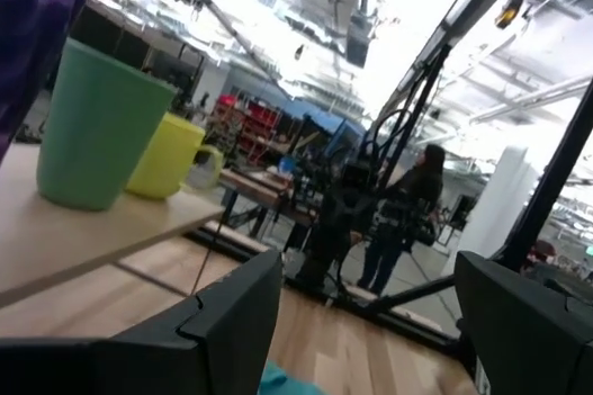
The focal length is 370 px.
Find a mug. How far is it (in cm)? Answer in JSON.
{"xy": [163, 168], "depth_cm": 39.4}
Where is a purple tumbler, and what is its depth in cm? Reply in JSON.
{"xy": [23, 24], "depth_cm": 18.7}
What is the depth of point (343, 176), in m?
0.644
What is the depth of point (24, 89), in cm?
20.5
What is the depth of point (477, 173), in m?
5.207
